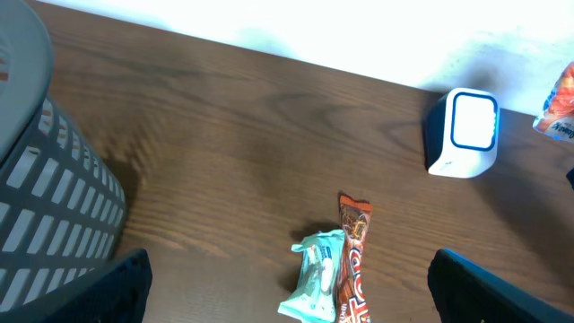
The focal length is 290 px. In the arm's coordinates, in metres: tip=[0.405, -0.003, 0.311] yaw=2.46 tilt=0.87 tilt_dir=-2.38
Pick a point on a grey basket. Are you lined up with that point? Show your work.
Grey basket: pixel (63, 197)
Spot straight below the gripper: (250, 280)
Gap right in the picture ≈ -0.156 m
Gap up in the picture ≈ 0.055 m
Picture right, in the arm's axes = (cos(yaw), sin(yaw)) = (cos(2.46), sin(2.46)) = (-0.777, 0.630)
Picture up, in the arm's axes = (-sin(yaw), cos(yaw)) = (-0.630, -0.777)
Move = gap right × picture right + gap up × picture up = -0.156 × (-0.777, 0.630) + 0.055 × (-0.630, -0.777) = (0.087, -0.141) m
Target = tip + move = (0.405, -0.003) + (0.087, -0.141) = (0.492, -0.144) m
Length of the move = √(0.087² + (-0.141)²) = 0.166 m
Lined up (within 0.02 m)? 0.166 ≥ 0.02, so no
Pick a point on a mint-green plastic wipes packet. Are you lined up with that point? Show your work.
Mint-green plastic wipes packet: pixel (309, 305)
Spot straight below the gripper: (250, 280)
Gap right in the picture ≈ 0.070 m
Gap up in the picture ≈ -0.028 m
Picture right, in the arm's axes = (cos(yaw), sin(yaw)) = (cos(2.46), sin(2.46)) = (-0.777, 0.630)
Picture up, in the arm's axes = (-sin(yaw), cos(yaw)) = (-0.630, -0.777)
Move = gap right × picture right + gap up × picture up = 0.070 × (-0.777, 0.630) + (-0.028) × (-0.630, -0.777) = (-0.037, 0.066) m
Target = tip + move = (0.405, -0.003) + (-0.037, 0.066) = (0.368, 0.063) m
Length of the move = √((-0.037)² + 0.066²) = 0.076 m
Lined up (within 0.02 m)? 0.076 ≥ 0.02, so no
